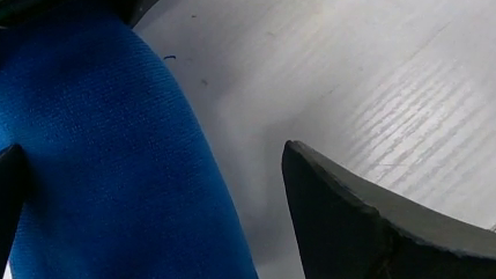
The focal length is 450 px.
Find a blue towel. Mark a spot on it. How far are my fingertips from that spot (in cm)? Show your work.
Where the fingertips would meet: at (157, 149), depth ≈ 14.8 cm
Blue towel: at (130, 256), depth ≈ 12.8 cm
Forward = object depth - fingertip depth = 12.8 - 14.8 = -2.0 cm
Right of the fingertips ≈ -0.7 cm
Down from the fingertips ≈ 2.7 cm
Distance = sqrt(forward^2 + right^2 + down^2) = sqrt((-2.0)^2 + (-0.7)^2 + 2.7^2) = 3.4 cm
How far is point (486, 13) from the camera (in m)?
0.16
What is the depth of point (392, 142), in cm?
16.9
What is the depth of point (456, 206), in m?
0.16
